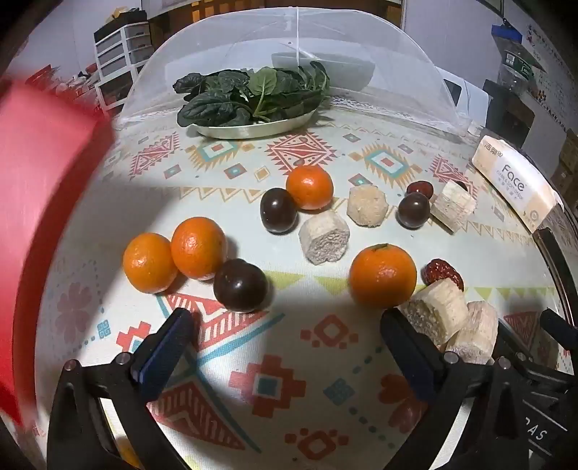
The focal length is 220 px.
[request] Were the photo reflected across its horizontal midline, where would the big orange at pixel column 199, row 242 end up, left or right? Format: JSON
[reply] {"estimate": "left"}
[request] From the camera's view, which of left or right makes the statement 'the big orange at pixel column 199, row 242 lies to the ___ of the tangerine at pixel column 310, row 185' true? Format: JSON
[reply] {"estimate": "left"}
